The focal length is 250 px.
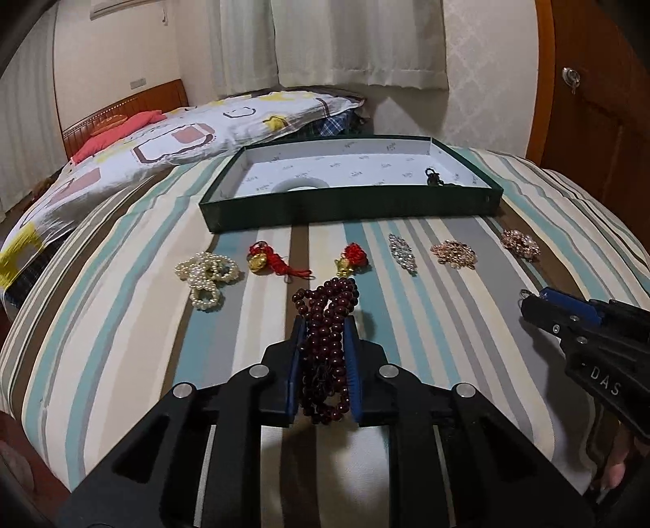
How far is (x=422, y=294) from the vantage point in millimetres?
169

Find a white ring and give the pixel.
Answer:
(300, 185)

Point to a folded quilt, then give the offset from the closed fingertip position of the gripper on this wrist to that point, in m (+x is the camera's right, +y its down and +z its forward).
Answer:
(162, 138), offset (-0.509, -0.420, 0.462)

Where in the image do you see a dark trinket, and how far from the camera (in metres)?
(432, 177), 0.287 metres

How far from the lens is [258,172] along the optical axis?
355 millimetres

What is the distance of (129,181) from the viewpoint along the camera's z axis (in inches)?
17.83

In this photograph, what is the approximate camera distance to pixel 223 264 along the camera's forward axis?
18.6 centimetres

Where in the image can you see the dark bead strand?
[326,321]

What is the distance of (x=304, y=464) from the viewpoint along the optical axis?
3.55 inches

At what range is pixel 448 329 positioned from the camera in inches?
5.69

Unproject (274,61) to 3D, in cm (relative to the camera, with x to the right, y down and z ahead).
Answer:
(-27.8, -110.0, 102.5)

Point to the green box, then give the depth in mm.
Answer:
(349, 205), 230 mm

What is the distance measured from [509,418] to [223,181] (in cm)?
35.7

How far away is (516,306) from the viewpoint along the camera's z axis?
15.0 cm

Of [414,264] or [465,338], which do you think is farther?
[414,264]

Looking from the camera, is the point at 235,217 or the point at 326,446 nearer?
the point at 326,446

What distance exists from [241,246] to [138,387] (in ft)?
0.496

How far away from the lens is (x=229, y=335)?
0.495 feet

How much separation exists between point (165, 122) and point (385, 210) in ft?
4.814

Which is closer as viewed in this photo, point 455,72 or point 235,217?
point 235,217

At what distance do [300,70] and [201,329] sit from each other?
4.082ft

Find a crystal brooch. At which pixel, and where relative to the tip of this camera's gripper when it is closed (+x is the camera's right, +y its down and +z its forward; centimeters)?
(401, 253), offset (6.3, -4.2, 6.7)

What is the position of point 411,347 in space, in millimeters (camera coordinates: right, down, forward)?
(52, 52, 138)
